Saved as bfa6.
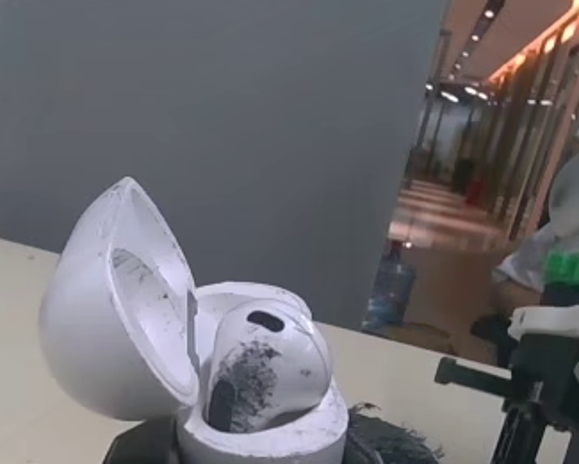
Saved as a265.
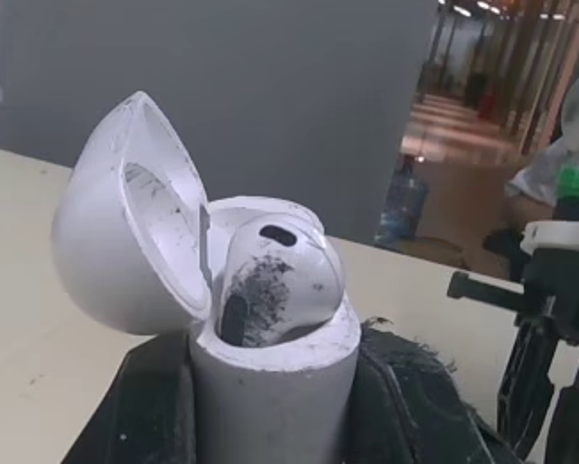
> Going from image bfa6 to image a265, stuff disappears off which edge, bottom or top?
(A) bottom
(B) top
B
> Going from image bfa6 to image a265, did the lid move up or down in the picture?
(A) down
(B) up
B
